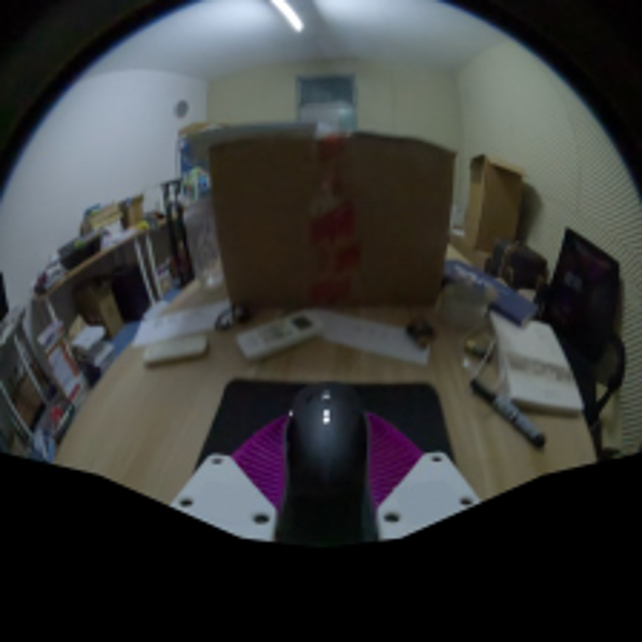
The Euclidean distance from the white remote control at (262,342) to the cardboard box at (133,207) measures 246.0cm.
